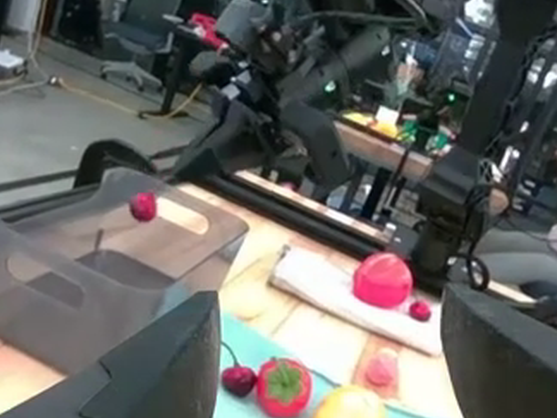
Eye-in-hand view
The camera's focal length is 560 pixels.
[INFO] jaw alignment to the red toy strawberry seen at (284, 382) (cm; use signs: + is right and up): -0.6, -17.8
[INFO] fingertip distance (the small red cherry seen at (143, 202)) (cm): 42.9
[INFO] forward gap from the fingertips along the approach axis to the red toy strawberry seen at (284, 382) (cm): 21.8
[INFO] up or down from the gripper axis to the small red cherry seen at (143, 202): down
